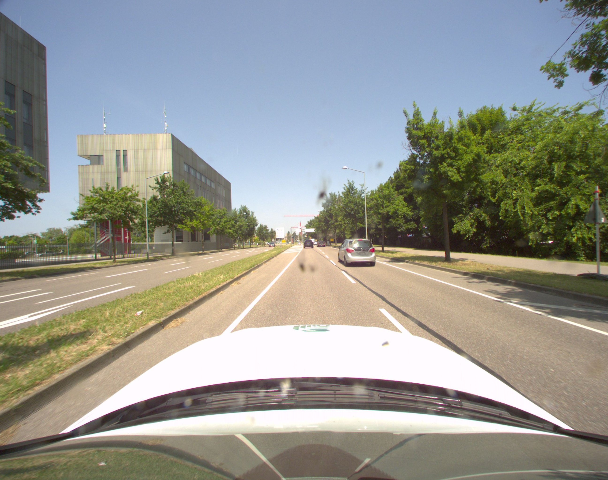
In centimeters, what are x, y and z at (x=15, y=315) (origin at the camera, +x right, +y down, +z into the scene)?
(-673, 175, 523)

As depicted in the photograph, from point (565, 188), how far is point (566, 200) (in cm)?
69

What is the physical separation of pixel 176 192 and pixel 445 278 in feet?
112

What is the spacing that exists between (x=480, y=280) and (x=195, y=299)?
353 inches

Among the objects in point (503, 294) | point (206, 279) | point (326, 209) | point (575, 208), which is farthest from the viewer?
point (326, 209)

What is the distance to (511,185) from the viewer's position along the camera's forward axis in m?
15.9

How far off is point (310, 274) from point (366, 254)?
12.0 ft

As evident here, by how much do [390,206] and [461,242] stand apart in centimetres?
1323

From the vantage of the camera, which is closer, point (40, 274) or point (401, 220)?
point (40, 274)

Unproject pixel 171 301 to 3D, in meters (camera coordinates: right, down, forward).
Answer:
(-3.04, 1.38, 5.05)

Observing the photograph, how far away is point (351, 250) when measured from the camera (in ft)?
39.7

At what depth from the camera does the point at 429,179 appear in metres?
11.9

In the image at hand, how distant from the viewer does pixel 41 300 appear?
22.4ft

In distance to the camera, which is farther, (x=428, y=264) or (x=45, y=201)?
(x=45, y=201)

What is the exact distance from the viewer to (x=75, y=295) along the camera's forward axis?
7.32 m

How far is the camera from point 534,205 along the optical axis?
13.3 m

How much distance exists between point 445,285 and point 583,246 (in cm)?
1252

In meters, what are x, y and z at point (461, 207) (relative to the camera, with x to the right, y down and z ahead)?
(12.69, -2.54, 18.90)

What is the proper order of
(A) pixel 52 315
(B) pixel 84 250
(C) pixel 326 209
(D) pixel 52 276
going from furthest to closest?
(C) pixel 326 209, (B) pixel 84 250, (D) pixel 52 276, (A) pixel 52 315

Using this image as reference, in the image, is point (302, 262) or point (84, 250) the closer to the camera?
point (302, 262)

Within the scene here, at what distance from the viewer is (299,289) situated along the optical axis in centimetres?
715

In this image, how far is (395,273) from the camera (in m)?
10.0

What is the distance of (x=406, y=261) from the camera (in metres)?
14.2
